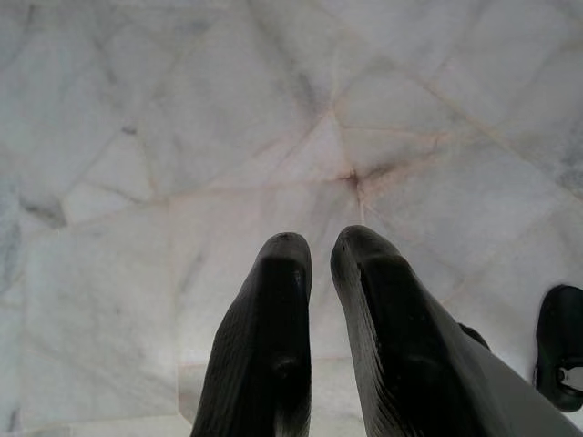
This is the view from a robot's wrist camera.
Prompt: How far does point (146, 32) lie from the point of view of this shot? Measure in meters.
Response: 0.841 m

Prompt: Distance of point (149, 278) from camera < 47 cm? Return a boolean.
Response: false

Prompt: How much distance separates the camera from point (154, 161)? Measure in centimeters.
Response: 77.2 cm

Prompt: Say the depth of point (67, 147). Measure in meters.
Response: 0.830 m

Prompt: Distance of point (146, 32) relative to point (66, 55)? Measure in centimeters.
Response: 19.9 cm

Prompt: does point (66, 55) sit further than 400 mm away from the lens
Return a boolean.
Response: true

